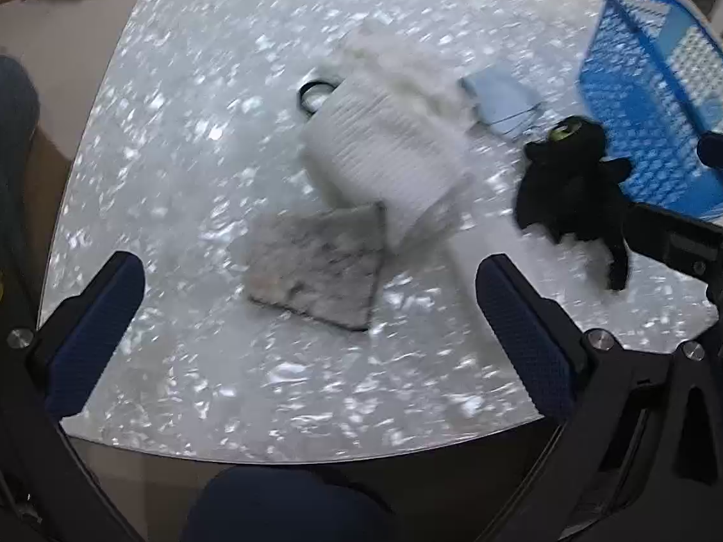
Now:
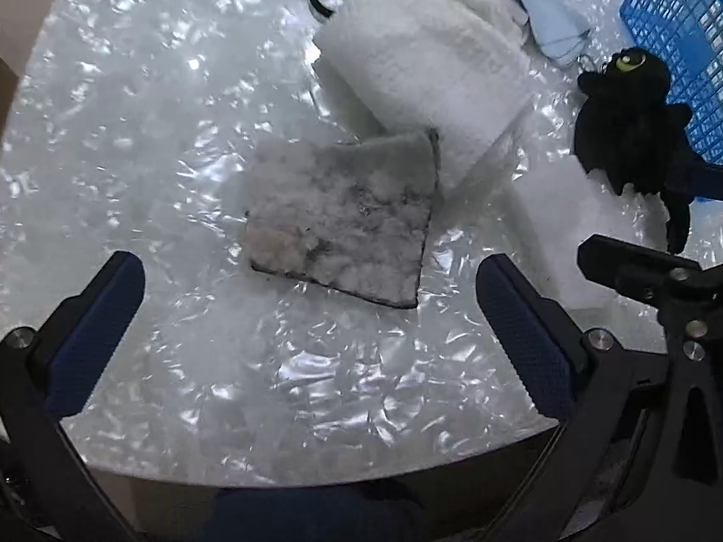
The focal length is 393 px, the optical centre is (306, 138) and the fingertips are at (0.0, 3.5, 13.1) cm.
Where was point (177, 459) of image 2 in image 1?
[189, 441]
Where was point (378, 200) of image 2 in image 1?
[341, 254]
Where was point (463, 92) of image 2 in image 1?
[407, 173]
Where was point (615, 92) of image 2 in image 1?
[553, 158]
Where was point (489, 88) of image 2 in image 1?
[429, 169]
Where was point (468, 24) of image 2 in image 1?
[417, 118]
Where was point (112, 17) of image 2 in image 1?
[146, 113]
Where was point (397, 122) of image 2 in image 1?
[358, 198]
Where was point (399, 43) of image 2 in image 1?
[359, 138]
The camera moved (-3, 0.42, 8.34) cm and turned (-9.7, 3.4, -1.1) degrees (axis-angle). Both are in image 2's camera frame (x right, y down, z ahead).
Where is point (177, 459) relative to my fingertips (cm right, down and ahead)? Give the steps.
In image 1: (189, 441)
Lens distortion: significant, but it mostly cancels in the depth
Corrected for the turn = (189, 441) rotated by (9.7, -3.4, 1.1) degrees = (172, 349)
Disparity in y = 349 − 459 = -110 px
Pixels from centre = 349 − 138 = 211 px
Depth = (focal length × move down − pixels from centre × move ahead) ÷ disparity = (393 × 0.42 − 211 × 8.34) ÷ (-110) = (165.06 − 1759.74) ÷ (-110) = -1594.68 ÷ (-110) = 14.5 cm
Right of the camera ≈ -6.7 cm
Down from the camera ≈ 16.8 cm
Offset = (right, down, depth) − fingertips = (-6.7, 16.8, 14.5) − (0.0, 3.5, 13.1) = (-6.7, 13.3, 1.4) cm
Between the fingers? no
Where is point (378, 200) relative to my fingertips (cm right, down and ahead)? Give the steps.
In image 1: (341, 254)
Lens distortion: small
Corrected for the turn = (341, 254) rotated by (9.7, -3.4, 1.1) degrees = (315, 185)
Disparity in x = 315 − 378 = -63 px
Pixels from centre = 315 − 306 = 9 px
Depth = (focal length × move right − pixels from centre × move ahead) ÷ disparity = (393 × (-3) − 9 × 8.34) ÷ (-63) = (-1179 − 75.06) ÷ (-63) = -1254.06 ÷ (-63) = 19.9 cm
Right of the camera = (x − centre x) × depth ÷ focal length = (378 − 306) × 19.9 ÷ 393 = 3.6 cm
Down from the camera = (y − centre y) × depth ÷ focal length = (200 − 138) × 19.9 ÷ 393 = 3.1 cm
Offset = (right, down, depth) − fingertips = (3.6, 3.1, 19.9) − (0.0, 3.5, 13.1) = (3.6, -0.4, 6.8) cm
Between the fingers? no
